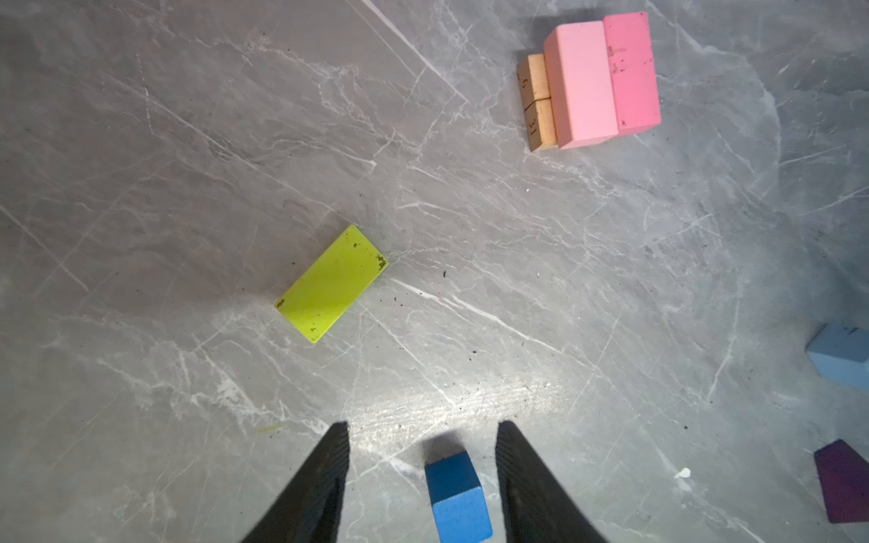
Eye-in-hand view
What is the two-direction offset between the gripper axis and the lime-green bar? Roughly is fine. Say it as you would aloud.
Five centimetres left, zero centimetres up
In the direction the fingers point, how far is the lime-green bar ahead of the jaws? Roughly is fine. Say it as you would aloud.
Nine centimetres
